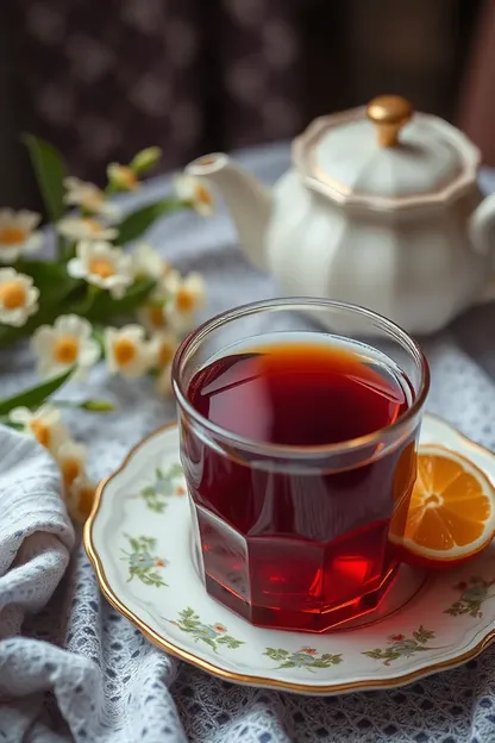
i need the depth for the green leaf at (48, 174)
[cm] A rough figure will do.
Roughly 69 cm.
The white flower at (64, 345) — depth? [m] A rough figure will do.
Roughly 0.63 m.
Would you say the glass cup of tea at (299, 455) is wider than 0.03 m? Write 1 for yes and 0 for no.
1
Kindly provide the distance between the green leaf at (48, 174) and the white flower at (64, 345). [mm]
Roughly 94 mm.
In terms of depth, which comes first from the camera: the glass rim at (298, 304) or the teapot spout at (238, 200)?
The glass rim.
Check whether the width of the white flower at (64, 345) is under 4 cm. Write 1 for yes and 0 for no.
1
